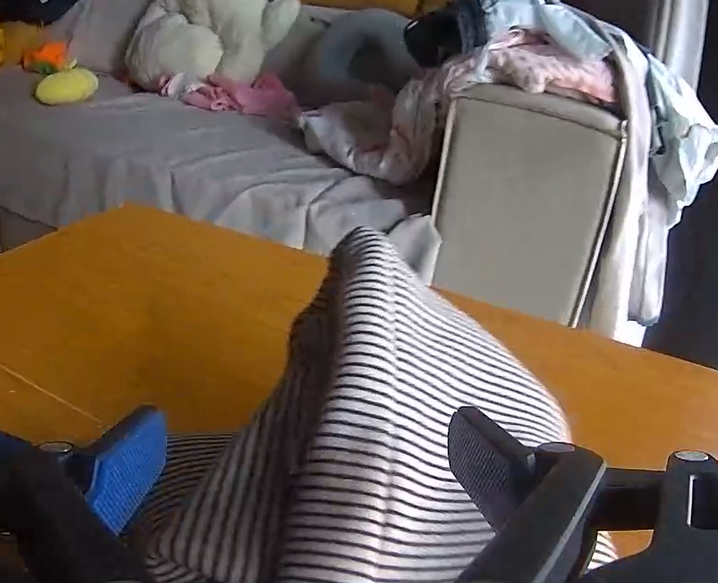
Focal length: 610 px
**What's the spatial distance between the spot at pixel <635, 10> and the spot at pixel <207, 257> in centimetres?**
approx. 137.9cm

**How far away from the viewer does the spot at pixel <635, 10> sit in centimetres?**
approx. 133.0cm

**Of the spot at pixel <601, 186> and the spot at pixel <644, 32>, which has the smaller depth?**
the spot at pixel <601, 186>

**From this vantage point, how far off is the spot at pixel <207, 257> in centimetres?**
approx. 47.4cm

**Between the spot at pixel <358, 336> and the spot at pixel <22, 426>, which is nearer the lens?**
the spot at pixel <358, 336>

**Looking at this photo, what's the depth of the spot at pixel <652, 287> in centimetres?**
approx. 106.3cm

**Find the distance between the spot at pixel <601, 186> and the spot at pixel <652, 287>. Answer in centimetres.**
approx. 41.8cm

